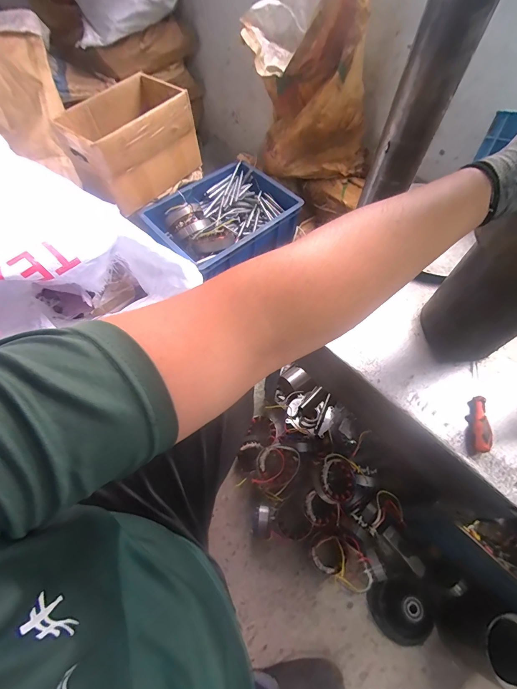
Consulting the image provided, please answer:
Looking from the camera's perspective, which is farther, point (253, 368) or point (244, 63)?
point (244, 63)

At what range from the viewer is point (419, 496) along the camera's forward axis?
0.651 metres

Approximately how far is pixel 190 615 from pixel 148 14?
1.693 m

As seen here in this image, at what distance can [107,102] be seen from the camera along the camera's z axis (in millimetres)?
879

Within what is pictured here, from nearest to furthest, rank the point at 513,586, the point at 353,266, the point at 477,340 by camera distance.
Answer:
the point at 353,266
the point at 477,340
the point at 513,586

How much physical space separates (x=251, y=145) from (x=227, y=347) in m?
1.716

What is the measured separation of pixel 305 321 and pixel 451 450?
0.375 meters

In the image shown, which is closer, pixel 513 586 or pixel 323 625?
pixel 513 586

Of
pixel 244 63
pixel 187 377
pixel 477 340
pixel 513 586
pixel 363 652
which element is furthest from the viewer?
pixel 244 63

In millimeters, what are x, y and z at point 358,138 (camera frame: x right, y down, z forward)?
(317, -655, 1014)

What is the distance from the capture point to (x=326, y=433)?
33.46 inches

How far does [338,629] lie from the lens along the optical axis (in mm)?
708

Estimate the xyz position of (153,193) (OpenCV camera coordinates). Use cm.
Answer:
(-31.1, -44.9, 95.1)

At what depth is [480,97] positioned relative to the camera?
0.826 meters

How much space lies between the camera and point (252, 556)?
77.5 centimetres

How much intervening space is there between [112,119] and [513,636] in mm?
1508

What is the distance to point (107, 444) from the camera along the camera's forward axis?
18.2 centimetres

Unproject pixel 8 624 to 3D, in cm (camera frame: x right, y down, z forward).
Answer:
(-12.1, 13.5, 15.4)

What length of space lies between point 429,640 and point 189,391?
879 mm

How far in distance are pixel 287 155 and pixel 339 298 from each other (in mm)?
1015

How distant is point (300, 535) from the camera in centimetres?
75.2

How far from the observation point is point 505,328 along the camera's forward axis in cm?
45.3
